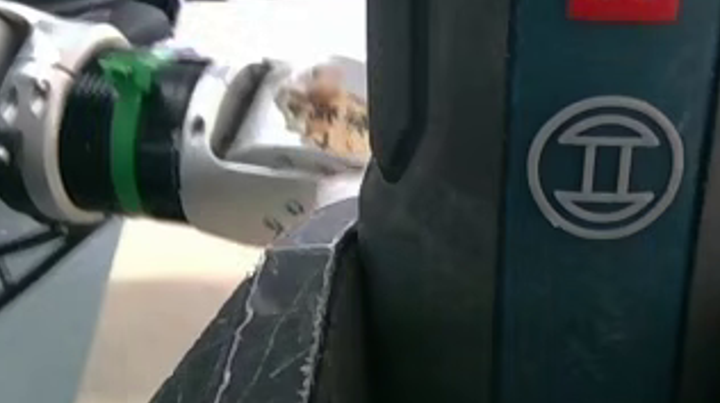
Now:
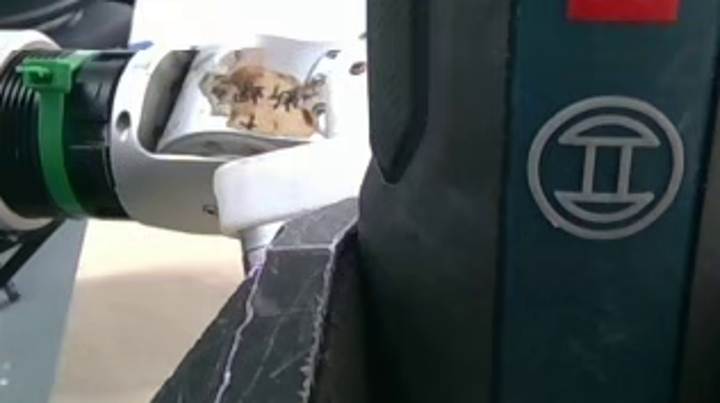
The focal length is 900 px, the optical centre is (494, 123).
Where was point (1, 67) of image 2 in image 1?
[80, 60]
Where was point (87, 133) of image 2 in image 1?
[159, 134]
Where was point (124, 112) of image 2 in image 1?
[198, 118]
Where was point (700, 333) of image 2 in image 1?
on the gripper
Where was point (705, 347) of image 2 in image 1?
on the gripper
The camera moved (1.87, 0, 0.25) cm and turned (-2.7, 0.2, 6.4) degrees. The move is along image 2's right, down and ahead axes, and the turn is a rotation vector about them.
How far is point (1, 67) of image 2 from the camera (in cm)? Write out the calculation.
In image 1: (80, 60)
Lens distortion: small
Corrected for the turn = (80, 60) rotated by (2.7, -0.2, -6.4) degrees = (68, 64)
Disparity in x = 68 − 1 = 67 px
Pixels from centre = 68 − 494 = -426 px
Depth = (focal length × move right − pixels from centre × move ahead) ÷ disparity = (900 × 1.87 − (-426) × 0.25) ÷ 67 = (1683 − (-106.5)) ÷ 67 = 1789.5 ÷ 67 = 26.7 cm
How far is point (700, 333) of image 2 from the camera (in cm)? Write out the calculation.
In image 1: it moves with the camera, so can't triangulate
Depth by eye ≈ 7.2 cm
